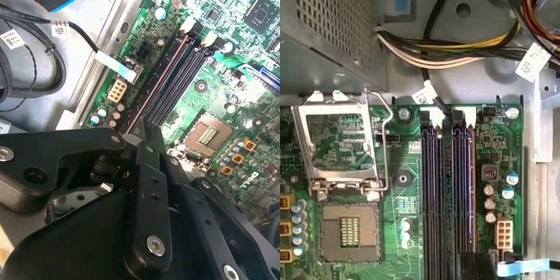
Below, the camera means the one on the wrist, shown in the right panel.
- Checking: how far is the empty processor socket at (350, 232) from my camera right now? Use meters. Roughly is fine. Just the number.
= 0.23
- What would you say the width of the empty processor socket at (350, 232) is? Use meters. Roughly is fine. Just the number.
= 0.04
